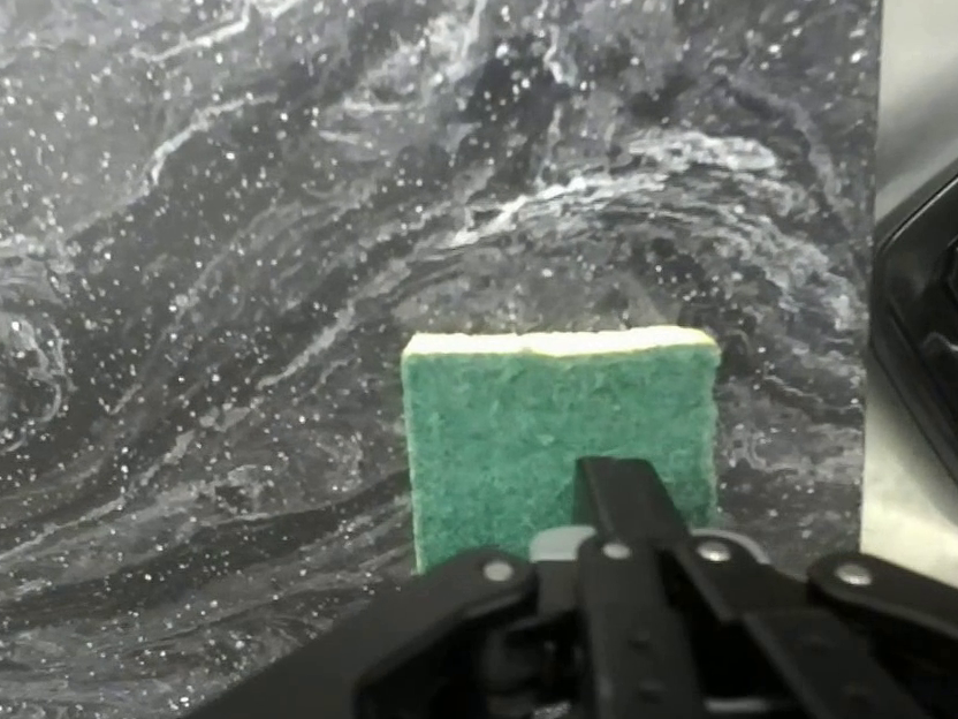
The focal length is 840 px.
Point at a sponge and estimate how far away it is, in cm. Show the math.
Location: (524, 401)
Edge pixels: (408, 453), (715, 428)
Span in the image = √((715 - 408)² + (453 - 428)²) = 308 px
Physical span ≈ 6.6 cm
Depth = focal length · physical span / span in the image = 840 · 6.6 / 308 = 18.0 cm
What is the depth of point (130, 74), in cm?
18.3
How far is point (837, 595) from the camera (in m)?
0.115
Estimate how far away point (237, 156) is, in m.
0.188
